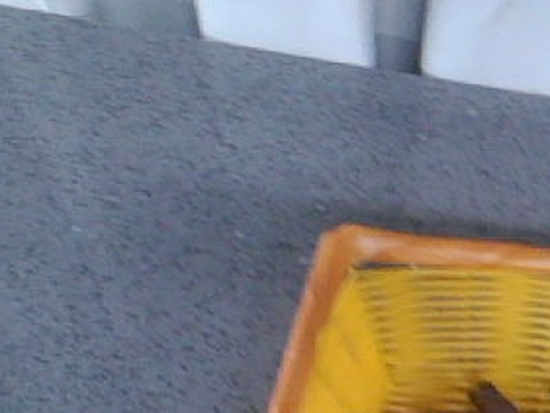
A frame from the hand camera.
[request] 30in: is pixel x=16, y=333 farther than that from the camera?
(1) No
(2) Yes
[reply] 1
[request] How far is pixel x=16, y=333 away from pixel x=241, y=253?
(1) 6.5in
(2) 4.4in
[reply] 2
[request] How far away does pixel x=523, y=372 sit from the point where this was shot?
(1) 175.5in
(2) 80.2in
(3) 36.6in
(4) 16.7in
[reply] 4
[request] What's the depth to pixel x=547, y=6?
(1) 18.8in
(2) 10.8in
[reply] 1
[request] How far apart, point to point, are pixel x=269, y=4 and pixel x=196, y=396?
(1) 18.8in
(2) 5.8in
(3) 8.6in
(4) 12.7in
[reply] 3
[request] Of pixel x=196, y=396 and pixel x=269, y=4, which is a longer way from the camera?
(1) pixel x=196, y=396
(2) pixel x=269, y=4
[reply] 2
